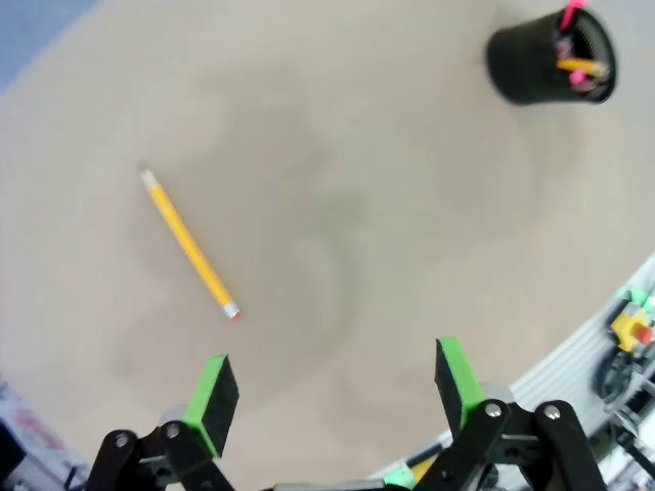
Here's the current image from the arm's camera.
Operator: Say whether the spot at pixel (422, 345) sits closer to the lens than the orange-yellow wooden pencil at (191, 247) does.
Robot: no
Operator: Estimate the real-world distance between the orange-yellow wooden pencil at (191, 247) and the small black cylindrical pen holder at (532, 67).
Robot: ~31.9 centimeters
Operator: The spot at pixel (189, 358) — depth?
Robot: ~33.4 centimeters
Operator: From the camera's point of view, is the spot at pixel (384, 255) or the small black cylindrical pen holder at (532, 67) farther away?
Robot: the spot at pixel (384, 255)
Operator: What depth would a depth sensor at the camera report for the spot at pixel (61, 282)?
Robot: ~29.1 centimeters
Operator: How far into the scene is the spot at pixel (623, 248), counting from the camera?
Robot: ~39.4 centimeters
